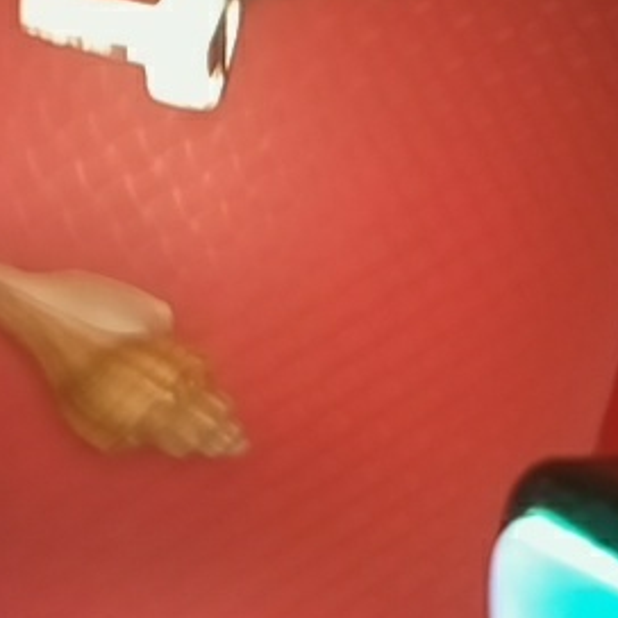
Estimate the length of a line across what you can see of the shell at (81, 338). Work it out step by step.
True span ≈ 2.8 cm
Edge pixels: (43, 374), (134, 289)
Apparent span = √((134 - 43)² + (374 - 289)²) = 125 px
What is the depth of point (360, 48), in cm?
18.3
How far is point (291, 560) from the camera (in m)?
0.193
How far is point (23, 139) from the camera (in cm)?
17.1
